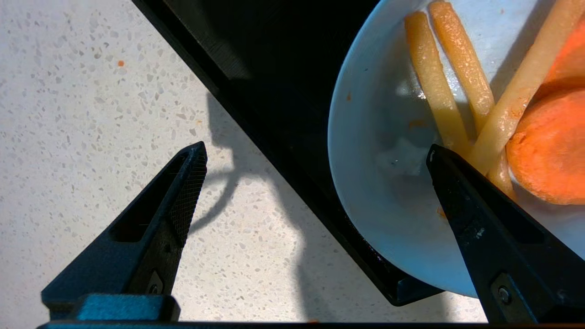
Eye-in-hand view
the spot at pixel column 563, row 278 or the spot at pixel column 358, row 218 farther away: The spot at pixel column 358, row 218
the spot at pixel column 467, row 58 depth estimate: 10.9 cm
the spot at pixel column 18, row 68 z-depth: 18.0 cm
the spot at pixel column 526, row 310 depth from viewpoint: 6.9 cm
